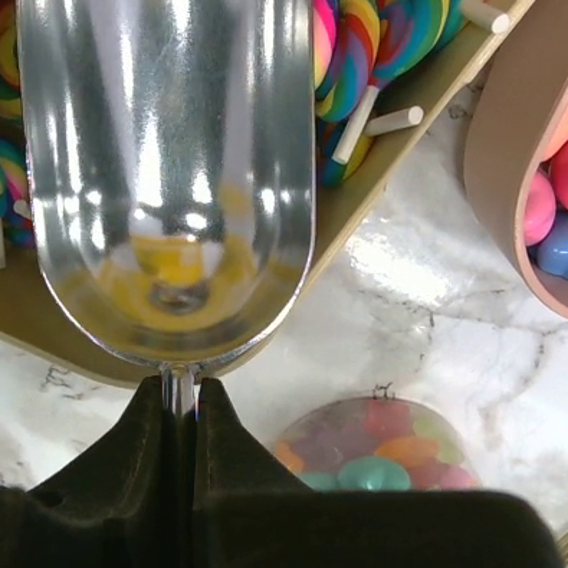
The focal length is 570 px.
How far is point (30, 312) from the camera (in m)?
0.15
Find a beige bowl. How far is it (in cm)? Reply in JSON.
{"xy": [488, 158], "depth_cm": 13.8}
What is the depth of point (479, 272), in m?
0.18
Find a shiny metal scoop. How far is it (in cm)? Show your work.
Pixel: (164, 144)
Edge pixels: (29, 175), (315, 168)
Span in pixels = √((315 − 29)² + (175 − 168)²) = 286 px
Physical span ≈ 5.6 cm
Distance from the camera = focal length × physical span ÷ span in pixels = 570 × 5.6 ÷ 286 = 11.2 cm
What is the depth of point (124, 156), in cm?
11.2
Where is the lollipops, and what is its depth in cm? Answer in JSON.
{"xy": [380, 29], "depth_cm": 11.4}
